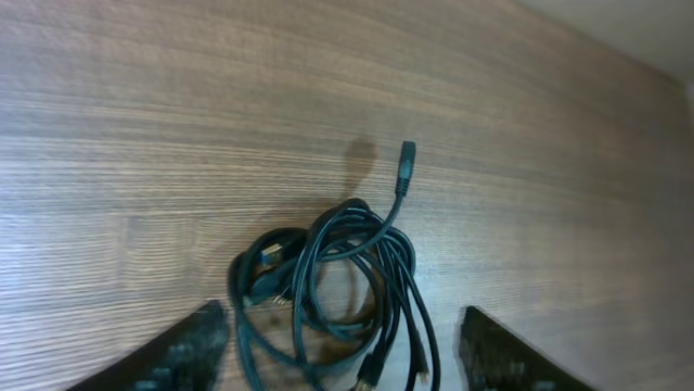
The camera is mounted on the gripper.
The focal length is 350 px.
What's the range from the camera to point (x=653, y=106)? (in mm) 615
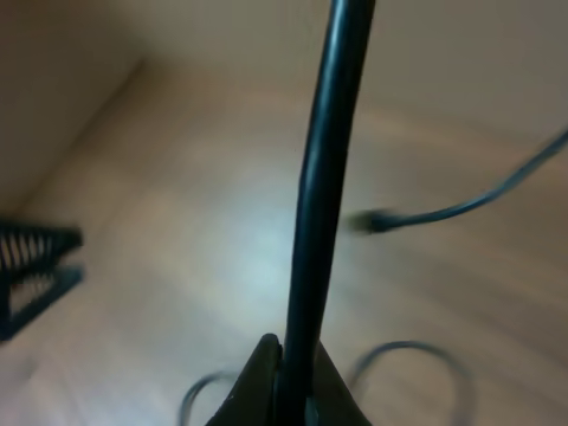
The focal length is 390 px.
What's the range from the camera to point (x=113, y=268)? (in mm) 662
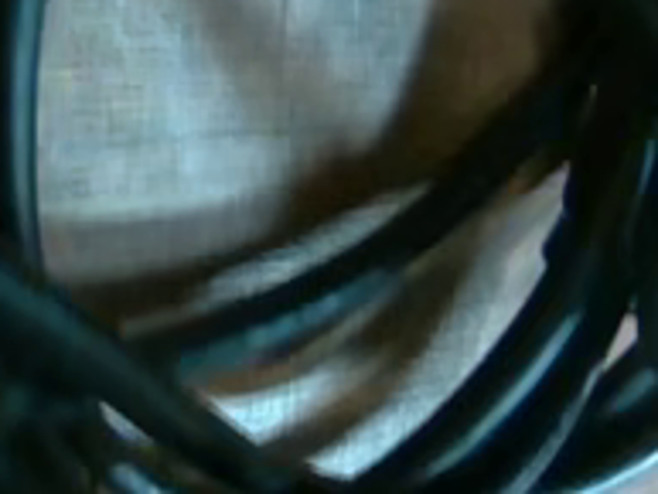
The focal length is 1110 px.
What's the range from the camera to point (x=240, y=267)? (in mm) 126
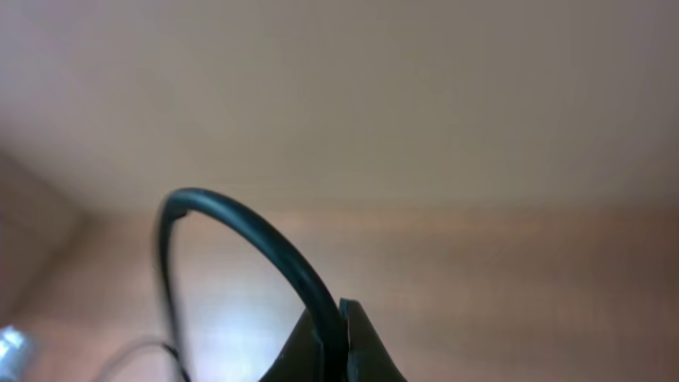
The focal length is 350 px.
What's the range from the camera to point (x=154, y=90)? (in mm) 523
